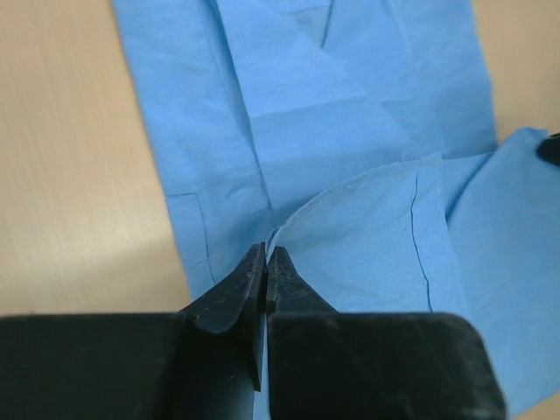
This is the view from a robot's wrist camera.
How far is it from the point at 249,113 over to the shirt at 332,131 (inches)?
2.2 in.
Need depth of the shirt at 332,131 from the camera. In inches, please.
9.1 in.
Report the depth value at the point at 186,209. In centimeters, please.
21.7 cm.
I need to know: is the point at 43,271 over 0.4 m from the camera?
No.
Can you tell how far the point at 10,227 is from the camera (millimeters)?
201 mm.
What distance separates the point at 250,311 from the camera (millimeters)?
79 mm.
